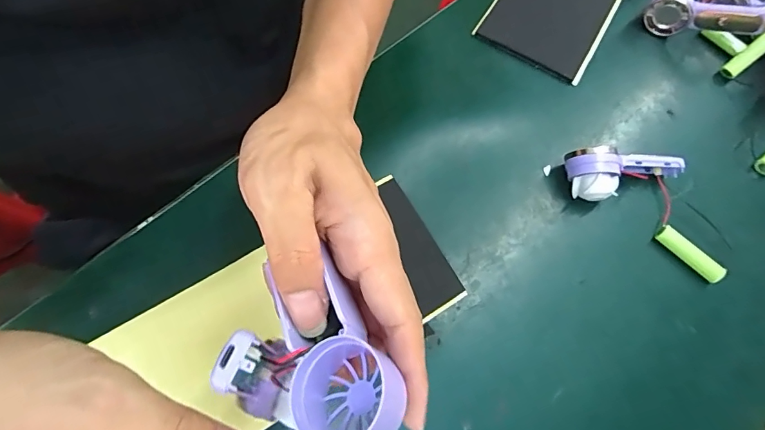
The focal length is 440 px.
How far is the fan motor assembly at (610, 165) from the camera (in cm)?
35.0
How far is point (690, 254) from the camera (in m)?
0.326
